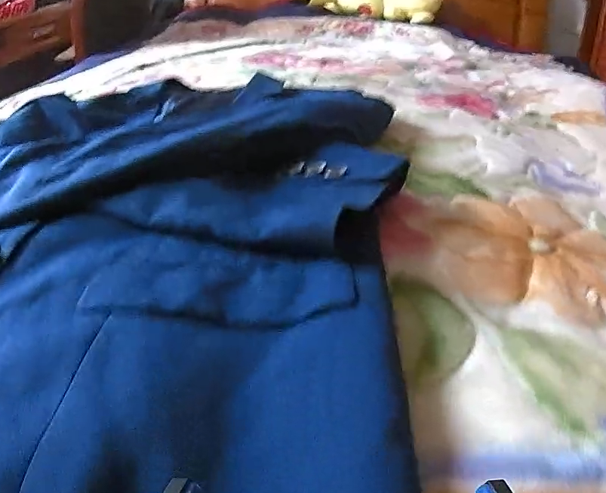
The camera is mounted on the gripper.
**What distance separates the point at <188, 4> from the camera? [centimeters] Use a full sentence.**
Looking through the camera, the point at <188, 4> is about 176.3 centimeters away.

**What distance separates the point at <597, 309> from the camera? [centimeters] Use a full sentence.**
Looking through the camera, the point at <597, 309> is about 21.3 centimeters away.

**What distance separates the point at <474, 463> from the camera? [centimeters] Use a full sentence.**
Looking through the camera, the point at <474, 463> is about 13.1 centimeters away.

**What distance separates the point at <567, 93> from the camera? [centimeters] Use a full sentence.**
Looking through the camera, the point at <567, 93> is about 64.4 centimeters away.

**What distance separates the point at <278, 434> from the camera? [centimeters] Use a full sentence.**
Looking through the camera, the point at <278, 434> is about 13.6 centimeters away.

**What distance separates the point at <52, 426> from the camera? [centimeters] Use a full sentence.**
Looking through the camera, the point at <52, 426> is about 13.2 centimeters away.

